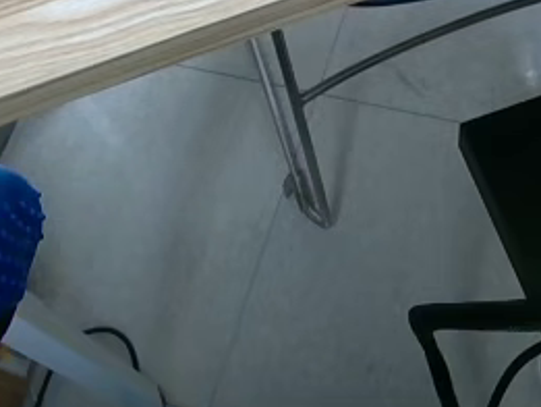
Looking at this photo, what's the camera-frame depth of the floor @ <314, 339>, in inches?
approx. 39.1 in

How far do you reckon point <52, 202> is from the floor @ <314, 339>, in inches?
approx. 16.2 in

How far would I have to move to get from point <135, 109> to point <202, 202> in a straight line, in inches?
approx. 7.2 in

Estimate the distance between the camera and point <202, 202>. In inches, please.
approx. 42.9 in

